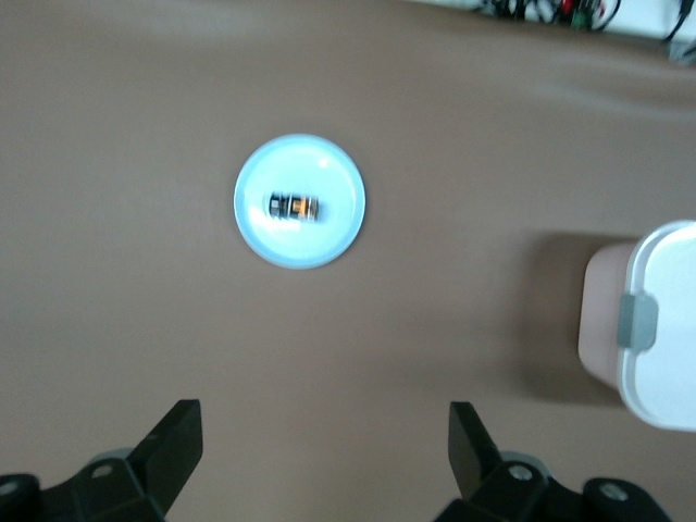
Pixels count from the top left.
The distance between the camera and the point at (189, 371) comes out to 0.616 metres.
Relative to the camera, the point at (148, 299) sits at a depth of 0.613 metres.
Seen from the camera, the point at (157, 71) lies at a depth of 0.606 metres.
The camera sees the point at (504, 189) at a depth of 0.621 metres.
Going straight from the point at (214, 85) to the point at (189, 371) covers 0.419 metres.
The range from the camera to the point at (402, 347) is 0.623 metres.
The camera is separated from the point at (214, 85) by 0.608 metres.
